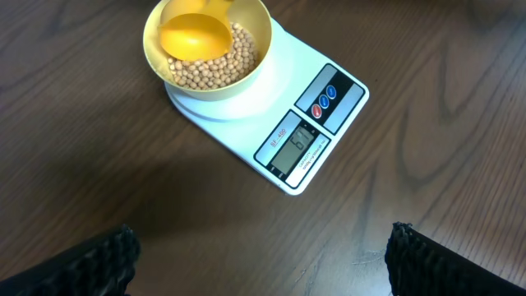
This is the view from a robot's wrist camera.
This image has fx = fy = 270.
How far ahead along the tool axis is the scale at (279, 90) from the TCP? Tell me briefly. 8.4 in from the fingertips.
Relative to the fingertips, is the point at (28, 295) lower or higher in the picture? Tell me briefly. In the picture, the point at (28, 295) appears lower than the fingertips.
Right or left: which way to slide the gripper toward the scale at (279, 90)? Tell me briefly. My answer: right.
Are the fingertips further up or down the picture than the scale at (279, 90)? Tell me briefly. In the picture, the fingertips appear further down.
